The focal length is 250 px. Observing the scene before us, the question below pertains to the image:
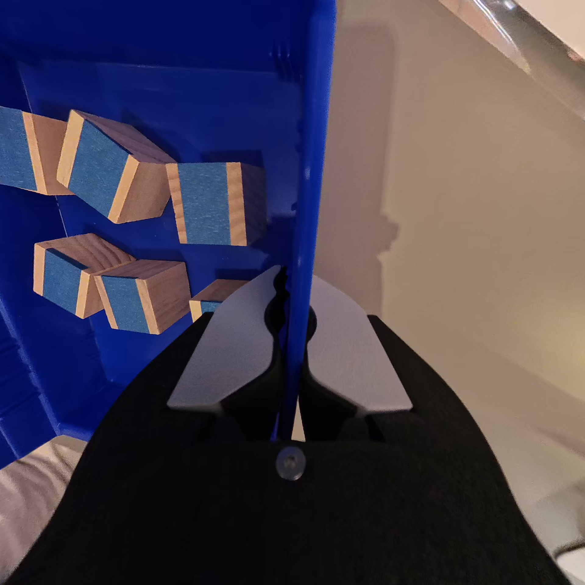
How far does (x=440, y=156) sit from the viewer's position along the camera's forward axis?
0.142 metres

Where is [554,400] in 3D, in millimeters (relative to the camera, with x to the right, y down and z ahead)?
(213, 88, 199)

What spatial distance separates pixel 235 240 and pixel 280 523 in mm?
111

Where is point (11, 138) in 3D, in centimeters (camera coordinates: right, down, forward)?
(-14.6, -8.0, 12.8)

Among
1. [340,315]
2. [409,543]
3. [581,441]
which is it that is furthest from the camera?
[581,441]

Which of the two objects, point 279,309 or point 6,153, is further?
point 6,153

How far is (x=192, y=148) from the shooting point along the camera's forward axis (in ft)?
0.480

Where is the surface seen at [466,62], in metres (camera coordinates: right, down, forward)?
(0.088, -0.117, 0.124)

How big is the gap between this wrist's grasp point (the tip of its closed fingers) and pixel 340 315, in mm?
56

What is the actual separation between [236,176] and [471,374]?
0.745ft

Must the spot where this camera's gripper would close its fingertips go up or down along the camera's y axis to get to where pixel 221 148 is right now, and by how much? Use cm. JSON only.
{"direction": "up", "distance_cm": 7.4}

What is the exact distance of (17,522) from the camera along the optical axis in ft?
1.035

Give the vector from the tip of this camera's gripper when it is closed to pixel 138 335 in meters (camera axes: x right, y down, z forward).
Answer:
(-0.136, 0.048, 0.074)

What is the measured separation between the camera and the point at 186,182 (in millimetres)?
119

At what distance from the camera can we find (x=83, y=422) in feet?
0.705

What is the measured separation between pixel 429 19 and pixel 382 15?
0.89 inches

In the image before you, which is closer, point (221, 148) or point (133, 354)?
point (221, 148)

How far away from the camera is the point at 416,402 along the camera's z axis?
64 millimetres

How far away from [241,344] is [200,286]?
115mm

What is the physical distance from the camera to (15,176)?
0.446 feet

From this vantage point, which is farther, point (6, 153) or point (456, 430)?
point (6, 153)

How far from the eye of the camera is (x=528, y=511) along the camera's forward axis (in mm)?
262

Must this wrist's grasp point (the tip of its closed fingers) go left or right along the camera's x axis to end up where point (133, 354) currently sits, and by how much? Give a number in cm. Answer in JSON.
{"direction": "left", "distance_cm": 14.7}

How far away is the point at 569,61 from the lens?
0.119 meters

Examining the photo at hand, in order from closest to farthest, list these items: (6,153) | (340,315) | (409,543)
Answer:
(409,543), (340,315), (6,153)

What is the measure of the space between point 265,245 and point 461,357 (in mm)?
176

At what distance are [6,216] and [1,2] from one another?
109 mm
